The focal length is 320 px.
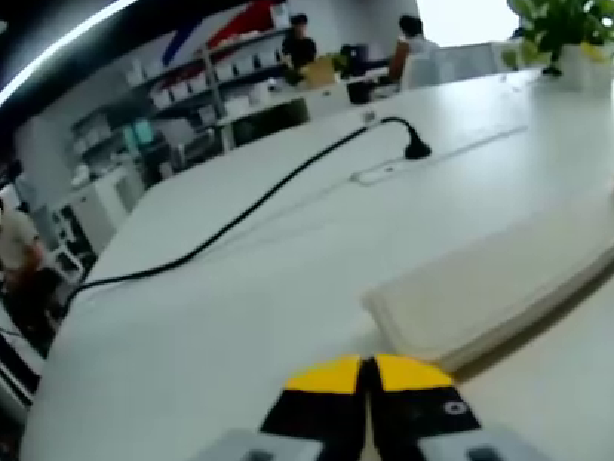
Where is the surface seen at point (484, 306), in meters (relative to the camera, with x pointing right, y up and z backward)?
(0.076, -0.034, -0.117)

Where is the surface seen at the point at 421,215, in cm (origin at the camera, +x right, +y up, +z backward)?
(9.9, 1.3, -25.5)

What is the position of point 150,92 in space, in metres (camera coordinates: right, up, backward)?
(-2.548, 2.051, -4.059)

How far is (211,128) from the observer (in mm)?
4272

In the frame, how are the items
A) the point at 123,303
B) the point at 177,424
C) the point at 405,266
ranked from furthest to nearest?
the point at 123,303 → the point at 405,266 → the point at 177,424

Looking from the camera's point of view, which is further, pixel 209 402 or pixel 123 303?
pixel 123 303

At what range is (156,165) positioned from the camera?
3.74m

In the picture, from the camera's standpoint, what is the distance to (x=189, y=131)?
4004 millimetres

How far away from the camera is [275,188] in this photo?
33.8cm

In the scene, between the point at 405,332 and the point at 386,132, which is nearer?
the point at 405,332

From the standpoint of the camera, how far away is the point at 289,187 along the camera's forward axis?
0.42 meters

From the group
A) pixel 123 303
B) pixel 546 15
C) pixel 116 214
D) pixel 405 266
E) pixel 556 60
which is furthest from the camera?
pixel 116 214

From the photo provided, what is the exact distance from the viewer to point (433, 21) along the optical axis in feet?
9.72

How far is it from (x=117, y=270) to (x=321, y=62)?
2.60 metres

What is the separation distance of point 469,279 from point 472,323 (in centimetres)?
2.8

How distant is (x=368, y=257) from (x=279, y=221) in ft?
0.45

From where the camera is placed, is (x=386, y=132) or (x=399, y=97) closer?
(x=386, y=132)

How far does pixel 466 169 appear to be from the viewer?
0.31 m

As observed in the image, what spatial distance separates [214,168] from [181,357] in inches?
24.47

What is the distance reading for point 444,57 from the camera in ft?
6.31

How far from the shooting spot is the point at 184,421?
0.489 ft

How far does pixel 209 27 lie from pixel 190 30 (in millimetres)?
321

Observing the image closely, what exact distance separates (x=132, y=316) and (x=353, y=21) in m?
5.29
